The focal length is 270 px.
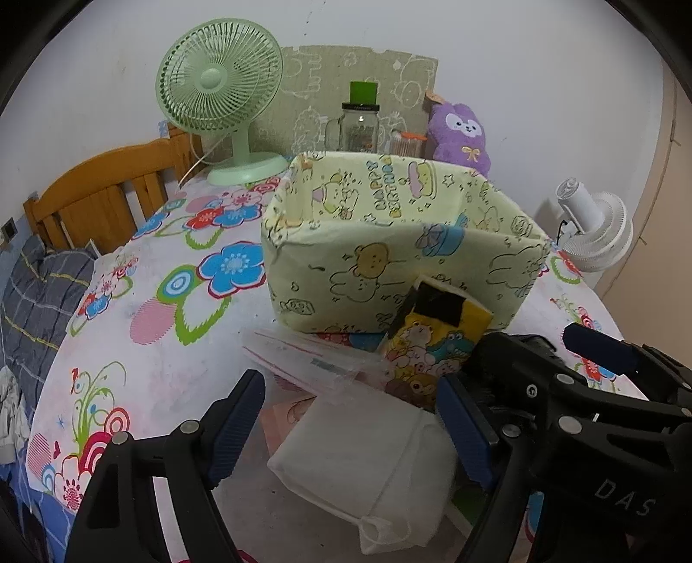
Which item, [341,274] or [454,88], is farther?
[454,88]

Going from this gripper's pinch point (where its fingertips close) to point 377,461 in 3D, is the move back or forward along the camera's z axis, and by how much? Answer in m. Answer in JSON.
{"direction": "back", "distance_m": 0.025}

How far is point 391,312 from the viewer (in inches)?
7.15

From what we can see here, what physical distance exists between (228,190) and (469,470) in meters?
0.497

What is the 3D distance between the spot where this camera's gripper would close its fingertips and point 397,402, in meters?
0.032

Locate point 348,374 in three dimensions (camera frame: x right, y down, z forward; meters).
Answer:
(0.000, 0.040, 0.147)

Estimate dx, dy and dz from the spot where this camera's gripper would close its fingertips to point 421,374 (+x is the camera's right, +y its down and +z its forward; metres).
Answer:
(0.044, 0.008, 0.020)

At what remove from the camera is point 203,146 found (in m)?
0.506

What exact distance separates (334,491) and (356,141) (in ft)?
1.656

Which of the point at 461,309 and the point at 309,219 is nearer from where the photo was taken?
the point at 461,309

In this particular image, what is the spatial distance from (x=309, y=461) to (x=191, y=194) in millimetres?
494

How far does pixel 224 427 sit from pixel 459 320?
0.128 metres

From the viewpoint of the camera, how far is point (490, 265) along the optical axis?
15.4cm

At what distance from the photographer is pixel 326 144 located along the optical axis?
550 mm

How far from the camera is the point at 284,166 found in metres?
0.483

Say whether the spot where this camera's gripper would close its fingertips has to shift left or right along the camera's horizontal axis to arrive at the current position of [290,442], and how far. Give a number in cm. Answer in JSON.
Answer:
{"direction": "left", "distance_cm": 2.8}

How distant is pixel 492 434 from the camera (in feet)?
0.228

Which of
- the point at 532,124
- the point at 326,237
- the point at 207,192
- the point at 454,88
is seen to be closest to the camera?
the point at 326,237

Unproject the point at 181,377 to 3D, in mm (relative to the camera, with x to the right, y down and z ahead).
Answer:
(-128, 57, 170)

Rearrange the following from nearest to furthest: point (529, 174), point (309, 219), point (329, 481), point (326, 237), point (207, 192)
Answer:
1. point (329, 481)
2. point (326, 237)
3. point (309, 219)
4. point (207, 192)
5. point (529, 174)

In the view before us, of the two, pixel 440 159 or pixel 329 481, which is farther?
pixel 440 159

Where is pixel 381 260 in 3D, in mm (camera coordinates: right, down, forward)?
(19, -23, 148)

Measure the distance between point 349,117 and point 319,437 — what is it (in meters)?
0.491

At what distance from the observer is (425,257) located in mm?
150

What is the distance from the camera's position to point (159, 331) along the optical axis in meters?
0.197

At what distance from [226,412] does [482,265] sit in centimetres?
16.0

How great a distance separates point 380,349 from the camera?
0.159 metres
